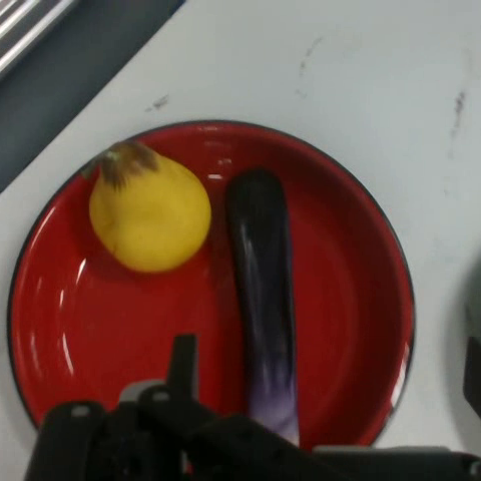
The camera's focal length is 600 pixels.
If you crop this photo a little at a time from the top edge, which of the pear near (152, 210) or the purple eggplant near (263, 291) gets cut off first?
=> The pear
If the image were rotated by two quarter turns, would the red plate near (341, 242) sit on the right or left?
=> Left
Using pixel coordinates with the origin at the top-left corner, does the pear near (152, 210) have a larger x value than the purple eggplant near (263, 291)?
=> No
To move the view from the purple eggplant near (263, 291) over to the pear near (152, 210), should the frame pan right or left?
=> Left
